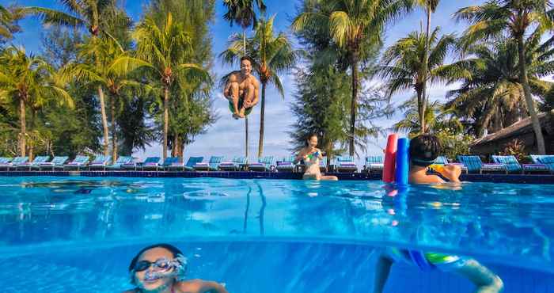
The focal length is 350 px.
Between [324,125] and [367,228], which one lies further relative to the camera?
[324,125]

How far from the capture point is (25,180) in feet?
33.9

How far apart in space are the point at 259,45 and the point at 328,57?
3638 mm

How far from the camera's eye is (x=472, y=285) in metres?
2.46

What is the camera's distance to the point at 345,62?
20.8m

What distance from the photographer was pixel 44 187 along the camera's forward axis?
7316 mm

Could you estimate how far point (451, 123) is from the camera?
23812mm

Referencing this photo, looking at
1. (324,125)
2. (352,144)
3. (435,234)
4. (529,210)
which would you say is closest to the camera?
(435,234)

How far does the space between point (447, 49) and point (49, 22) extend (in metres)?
20.2

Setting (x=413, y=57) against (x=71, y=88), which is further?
(x=71, y=88)

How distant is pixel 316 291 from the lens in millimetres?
2865

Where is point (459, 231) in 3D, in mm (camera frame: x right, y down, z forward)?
(1587, 740, 3020)

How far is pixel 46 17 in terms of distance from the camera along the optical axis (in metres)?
18.0

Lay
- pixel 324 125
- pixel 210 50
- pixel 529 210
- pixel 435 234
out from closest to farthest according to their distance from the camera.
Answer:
pixel 435 234
pixel 529 210
pixel 324 125
pixel 210 50

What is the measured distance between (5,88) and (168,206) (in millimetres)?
17810

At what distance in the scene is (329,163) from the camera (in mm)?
15820

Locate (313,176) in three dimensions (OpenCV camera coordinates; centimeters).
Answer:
(92, 76, 868)

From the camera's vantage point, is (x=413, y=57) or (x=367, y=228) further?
(x=413, y=57)

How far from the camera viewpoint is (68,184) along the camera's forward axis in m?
8.16

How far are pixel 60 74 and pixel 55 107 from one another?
28.2 ft

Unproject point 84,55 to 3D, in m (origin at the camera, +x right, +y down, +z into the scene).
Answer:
(-9.62, -4.52, 17.33)

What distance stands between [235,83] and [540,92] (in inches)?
1043

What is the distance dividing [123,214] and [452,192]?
4.52 meters
